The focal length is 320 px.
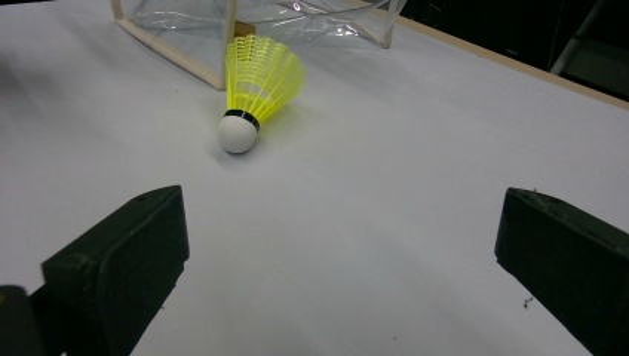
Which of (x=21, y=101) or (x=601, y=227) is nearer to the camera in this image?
(x=601, y=227)

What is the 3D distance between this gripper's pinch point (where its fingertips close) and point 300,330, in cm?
7.4

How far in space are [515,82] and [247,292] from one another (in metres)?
0.358

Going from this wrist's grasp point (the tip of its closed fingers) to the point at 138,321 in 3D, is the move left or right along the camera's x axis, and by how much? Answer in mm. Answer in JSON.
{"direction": "left", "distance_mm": 43}

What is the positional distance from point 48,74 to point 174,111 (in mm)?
129

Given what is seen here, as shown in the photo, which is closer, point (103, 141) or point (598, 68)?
point (103, 141)

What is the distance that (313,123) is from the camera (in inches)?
10.38

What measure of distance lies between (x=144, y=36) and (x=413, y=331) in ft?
1.181

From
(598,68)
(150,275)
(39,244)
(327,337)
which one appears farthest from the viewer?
(598,68)

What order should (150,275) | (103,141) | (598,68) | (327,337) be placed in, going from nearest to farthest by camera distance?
(150,275) → (327,337) → (103,141) → (598,68)

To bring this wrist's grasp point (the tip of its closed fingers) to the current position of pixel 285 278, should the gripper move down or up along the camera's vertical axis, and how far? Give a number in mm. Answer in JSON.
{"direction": "down", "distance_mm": 45}

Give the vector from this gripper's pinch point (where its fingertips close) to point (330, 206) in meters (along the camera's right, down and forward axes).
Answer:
(0.001, 0.012, 0.089)

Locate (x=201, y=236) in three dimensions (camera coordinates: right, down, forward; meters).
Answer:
(-0.062, 0.033, 0.177)

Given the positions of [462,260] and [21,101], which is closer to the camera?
[462,260]

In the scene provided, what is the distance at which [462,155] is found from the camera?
0.251 m

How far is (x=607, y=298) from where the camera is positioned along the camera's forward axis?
0.211ft

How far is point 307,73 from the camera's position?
32.6cm

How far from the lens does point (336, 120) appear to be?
0.886 ft

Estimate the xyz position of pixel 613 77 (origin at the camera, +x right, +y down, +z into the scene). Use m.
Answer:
(1.158, -0.385, 1.241)

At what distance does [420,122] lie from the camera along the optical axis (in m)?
0.279

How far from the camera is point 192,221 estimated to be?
184 millimetres

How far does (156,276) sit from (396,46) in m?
0.400

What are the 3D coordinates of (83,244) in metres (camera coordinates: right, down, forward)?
(-0.042, 0.012, 0.058)

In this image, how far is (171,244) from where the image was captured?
7.5cm

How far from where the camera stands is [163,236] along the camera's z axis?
0.237 ft

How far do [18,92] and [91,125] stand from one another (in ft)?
0.268
